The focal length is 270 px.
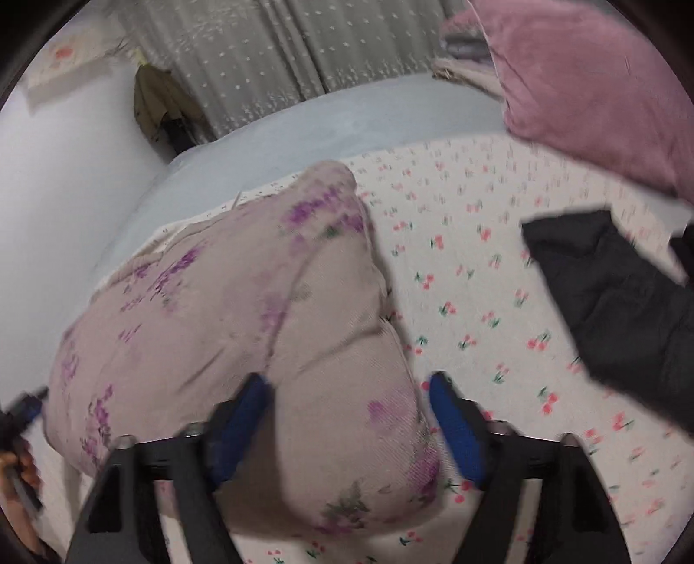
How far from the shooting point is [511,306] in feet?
0.63

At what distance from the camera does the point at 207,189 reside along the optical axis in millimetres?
562

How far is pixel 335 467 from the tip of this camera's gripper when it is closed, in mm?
48

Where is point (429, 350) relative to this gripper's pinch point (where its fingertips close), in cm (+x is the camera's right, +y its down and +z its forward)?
(6.0, -0.3, 6.5)

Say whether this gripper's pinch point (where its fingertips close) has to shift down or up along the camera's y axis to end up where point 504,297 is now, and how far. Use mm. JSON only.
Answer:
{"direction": "up", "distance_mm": 44}

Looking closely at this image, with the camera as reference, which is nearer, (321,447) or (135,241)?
(321,447)

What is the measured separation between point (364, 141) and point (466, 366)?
0.46 metres

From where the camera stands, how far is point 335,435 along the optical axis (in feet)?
0.32

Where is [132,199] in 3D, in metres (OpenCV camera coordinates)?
(-1.585, -0.781, 1.381)

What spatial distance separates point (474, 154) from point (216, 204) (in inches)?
19.01

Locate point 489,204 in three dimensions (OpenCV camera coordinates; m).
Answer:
(0.161, -0.116, 0.260)

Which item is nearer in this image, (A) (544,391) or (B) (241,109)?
(A) (544,391)

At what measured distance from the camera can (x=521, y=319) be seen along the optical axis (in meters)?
0.18

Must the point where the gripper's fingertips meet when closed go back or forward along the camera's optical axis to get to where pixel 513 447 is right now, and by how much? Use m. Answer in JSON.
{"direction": "back", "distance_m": 0.069}

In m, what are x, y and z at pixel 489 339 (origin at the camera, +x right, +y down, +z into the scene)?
(0.107, 0.026, 0.184)

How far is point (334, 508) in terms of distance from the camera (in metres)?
0.08

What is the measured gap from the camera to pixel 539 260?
19.5 cm

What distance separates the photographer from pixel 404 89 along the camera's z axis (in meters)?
0.69

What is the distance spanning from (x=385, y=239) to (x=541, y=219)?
0.539 feet

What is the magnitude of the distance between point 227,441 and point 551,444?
0.10 metres

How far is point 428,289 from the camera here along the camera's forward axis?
0.22m

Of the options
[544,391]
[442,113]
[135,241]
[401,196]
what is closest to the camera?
[544,391]

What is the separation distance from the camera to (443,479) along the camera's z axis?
12.4cm

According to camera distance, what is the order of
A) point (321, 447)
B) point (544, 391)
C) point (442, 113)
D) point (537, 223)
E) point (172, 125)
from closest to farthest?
point (321, 447) → point (544, 391) → point (537, 223) → point (442, 113) → point (172, 125)

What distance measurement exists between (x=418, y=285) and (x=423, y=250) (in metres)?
0.04

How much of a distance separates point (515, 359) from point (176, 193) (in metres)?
0.95

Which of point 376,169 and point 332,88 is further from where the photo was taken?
point 332,88
